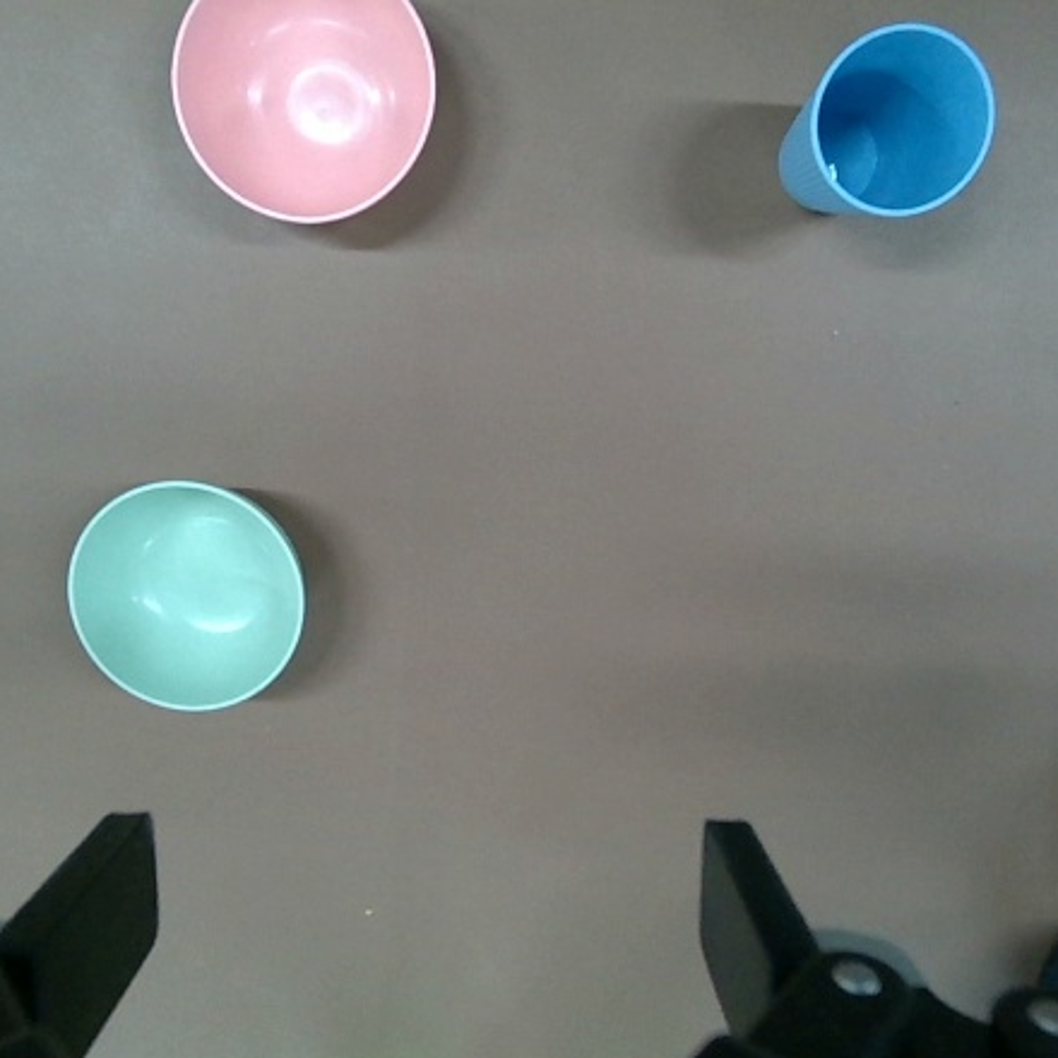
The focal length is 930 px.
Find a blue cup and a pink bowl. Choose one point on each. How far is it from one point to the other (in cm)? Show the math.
Blue cup: at (890, 135), depth ≈ 49.7 cm
Pink bowl: at (304, 58), depth ≈ 50.6 cm
Difference across the image ≈ 32.0 cm
Depth difference = 50.6 - 49.7 = 0.9 cm
Straight-line distance = √(difference across the image² + depth difference²) = √(32.0² + 0.9²) = 32.0 cm
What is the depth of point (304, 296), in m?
0.544
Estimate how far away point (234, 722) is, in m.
0.597
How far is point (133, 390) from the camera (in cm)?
55.8
